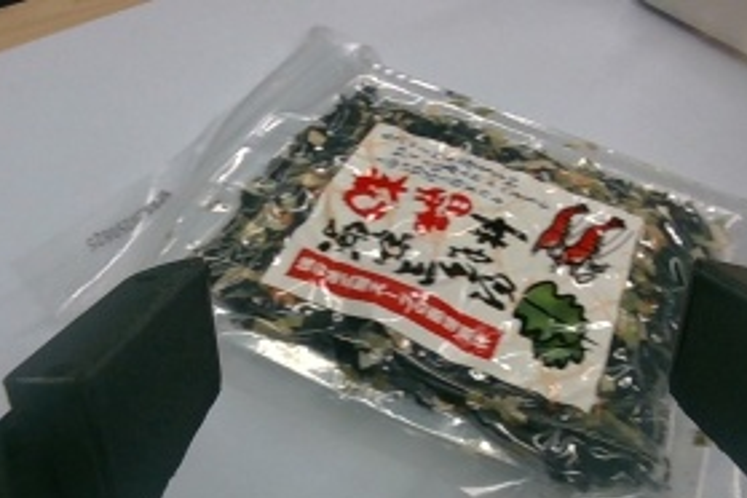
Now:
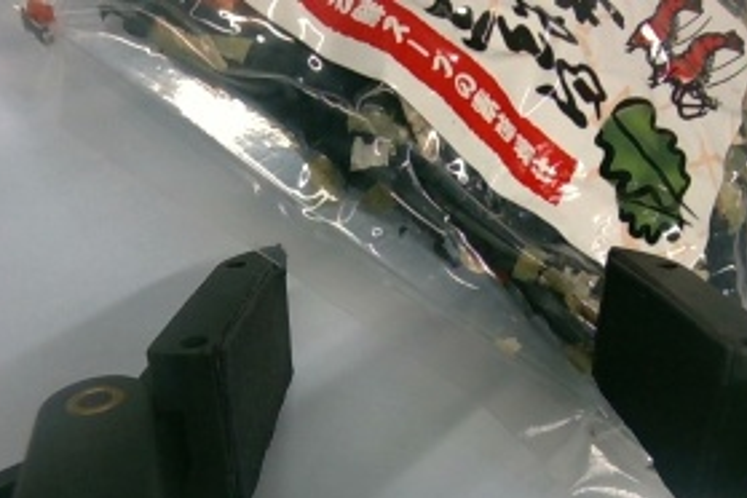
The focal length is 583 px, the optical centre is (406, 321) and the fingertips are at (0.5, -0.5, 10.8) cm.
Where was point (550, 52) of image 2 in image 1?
[475, 272]
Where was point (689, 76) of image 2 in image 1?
[582, 256]
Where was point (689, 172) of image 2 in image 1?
[587, 317]
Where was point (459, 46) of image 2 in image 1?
[416, 287]
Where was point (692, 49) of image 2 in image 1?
[583, 238]
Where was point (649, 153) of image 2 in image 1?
[553, 313]
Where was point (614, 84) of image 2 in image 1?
[521, 278]
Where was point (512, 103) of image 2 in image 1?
[454, 308]
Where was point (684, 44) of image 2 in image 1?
[576, 236]
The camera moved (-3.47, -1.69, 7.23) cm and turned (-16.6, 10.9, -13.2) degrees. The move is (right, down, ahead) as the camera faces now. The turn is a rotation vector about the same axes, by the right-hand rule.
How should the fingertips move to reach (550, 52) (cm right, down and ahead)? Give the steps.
Same point in image 1: (475, 272)
Lens distortion: small
Corrected for the turn = (475, 272) rotated by (16.6, -10.9, 13.2) degrees = (395, 100)
Parallax in x = 395 - 550 = -155 px
Pixels from centre = 395 - 406 = -11 px
Depth = (focal length * move right - pixels from centre * move ahead) / parallax = (583 * (-3.47) - (-11) * 7.23) / (-155) = (-2023.01 - (-79.53)) / (-155) = -1943.48 / (-155) = 12.5 cm
Right of the camera = (x - centre x) * depth / focal length = (550 - 406) * 12.5 / 583 = 3.1 cm
Down from the camera = (y - centre y) * depth / focal length = (52 - 321) * 12.5 / 583 = -5.8 cm
Offset = (right, down, depth) - fingertips = (3.1, -5.8, 12.5) - (0.5, -0.5, 10.8) = (2.6, -5.3, 1.7) cm
Between the fingers? no
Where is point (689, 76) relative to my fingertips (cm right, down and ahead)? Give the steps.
Same point in image 1: (582, 256)
Lens distortion: small
Corrected for the turn = (582, 256) rotated by (16.6, -10.9, 13.2) degrees = (504, 114)
Parallax in x = 504 - 689 = -185 px
Pixels from centre = 504 - 406 = 98 px
Depth = (focal length * move right - pixels from centre * move ahead) / parallax = (583 * (-3.47) - 98 * 7.23) / (-185) = (-2023.01 - 708.54) / (-185) = -2731.55 / (-185) = 14.8 cm
Right of the camera = (x - centre x) * depth / focal length = (689 - 406) * 14.8 / 583 = 7.2 cm
Down from the camera = (y - centre y) * depth / focal length = (76 - 321) * 14.8 / 583 = -6.2 cm
Offset = (right, down, depth) - fingertips = (7.2, -6.2, 14.8) - (0.5, -0.5, 10.8) = (6.7, -5.7, 4.0) cm
Between the fingers? no
